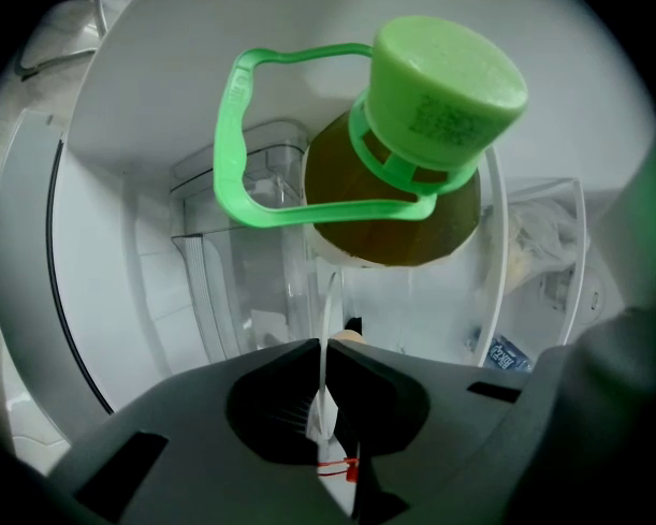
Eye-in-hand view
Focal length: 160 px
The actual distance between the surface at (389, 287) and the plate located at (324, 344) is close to thirty-four centimetres.
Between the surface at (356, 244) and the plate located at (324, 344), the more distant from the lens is the plate located at (324, 344).
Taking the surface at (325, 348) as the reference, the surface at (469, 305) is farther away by twenty-six centimetres.
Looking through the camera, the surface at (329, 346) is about ten centimetres away.
